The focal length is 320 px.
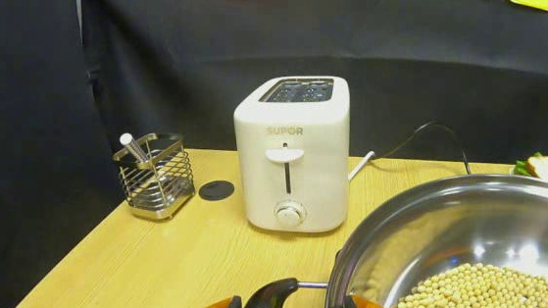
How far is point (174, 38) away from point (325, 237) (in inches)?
20.77

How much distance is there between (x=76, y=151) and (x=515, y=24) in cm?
99.7

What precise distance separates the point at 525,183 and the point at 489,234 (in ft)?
0.188

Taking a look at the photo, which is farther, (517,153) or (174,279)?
(517,153)

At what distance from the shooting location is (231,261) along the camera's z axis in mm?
365

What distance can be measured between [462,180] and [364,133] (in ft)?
1.389

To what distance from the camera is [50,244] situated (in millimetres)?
543

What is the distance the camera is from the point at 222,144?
27.21 inches

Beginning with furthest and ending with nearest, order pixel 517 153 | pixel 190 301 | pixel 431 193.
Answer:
pixel 517 153 → pixel 190 301 → pixel 431 193

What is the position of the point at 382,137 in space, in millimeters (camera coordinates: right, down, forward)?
(223, -39, 616)

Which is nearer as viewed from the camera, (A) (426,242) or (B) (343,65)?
(A) (426,242)

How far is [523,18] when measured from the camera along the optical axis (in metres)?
0.433

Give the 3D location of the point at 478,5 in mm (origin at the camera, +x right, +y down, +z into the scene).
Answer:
(398, -348, 462)

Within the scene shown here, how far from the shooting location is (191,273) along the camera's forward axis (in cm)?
35.2

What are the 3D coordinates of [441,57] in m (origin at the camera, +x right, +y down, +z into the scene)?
(0.327, -0.223, 0.532)

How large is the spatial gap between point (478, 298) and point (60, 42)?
0.825m

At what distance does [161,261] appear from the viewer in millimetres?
375

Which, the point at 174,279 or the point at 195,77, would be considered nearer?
the point at 174,279

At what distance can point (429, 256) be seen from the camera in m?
0.201

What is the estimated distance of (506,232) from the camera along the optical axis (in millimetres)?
197

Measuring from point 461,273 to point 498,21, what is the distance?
1.912 ft

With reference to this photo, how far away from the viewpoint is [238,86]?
62.7 cm

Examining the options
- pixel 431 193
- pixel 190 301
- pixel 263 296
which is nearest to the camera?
pixel 263 296
